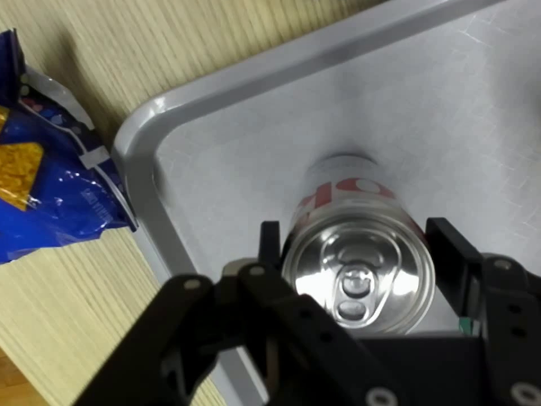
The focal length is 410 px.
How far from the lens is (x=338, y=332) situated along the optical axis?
85mm

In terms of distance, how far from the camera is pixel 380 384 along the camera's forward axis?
0.070 m

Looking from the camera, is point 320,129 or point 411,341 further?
point 320,129

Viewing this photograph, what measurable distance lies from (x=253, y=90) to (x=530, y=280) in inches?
6.29

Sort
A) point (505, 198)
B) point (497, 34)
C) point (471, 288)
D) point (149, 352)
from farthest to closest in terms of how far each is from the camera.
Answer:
point (505, 198), point (497, 34), point (471, 288), point (149, 352)

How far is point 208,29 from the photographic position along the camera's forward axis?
0.222 metres

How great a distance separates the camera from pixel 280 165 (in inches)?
9.59

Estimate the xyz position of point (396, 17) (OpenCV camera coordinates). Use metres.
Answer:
(0.060, -0.089, 0.195)

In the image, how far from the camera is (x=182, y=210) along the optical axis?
0.863 feet

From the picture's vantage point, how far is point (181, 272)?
272 millimetres

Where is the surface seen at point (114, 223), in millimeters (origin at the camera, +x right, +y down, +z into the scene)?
(-87, 11, 232)

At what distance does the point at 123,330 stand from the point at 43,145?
0.527ft

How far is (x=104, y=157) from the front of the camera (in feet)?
0.759

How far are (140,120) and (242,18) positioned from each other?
7.8 cm

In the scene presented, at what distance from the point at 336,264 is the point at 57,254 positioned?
0.222 m

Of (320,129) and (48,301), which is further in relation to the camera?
(48,301)

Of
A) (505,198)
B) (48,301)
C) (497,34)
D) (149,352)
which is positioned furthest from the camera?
(48,301)

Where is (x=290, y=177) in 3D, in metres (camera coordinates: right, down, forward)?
(0.012, -0.015, 0.246)

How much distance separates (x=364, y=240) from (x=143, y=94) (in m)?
0.161

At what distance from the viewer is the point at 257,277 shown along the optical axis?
11.8 centimetres

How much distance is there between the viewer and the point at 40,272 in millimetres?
298

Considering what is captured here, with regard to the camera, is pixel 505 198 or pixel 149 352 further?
pixel 505 198

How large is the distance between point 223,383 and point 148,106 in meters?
0.199
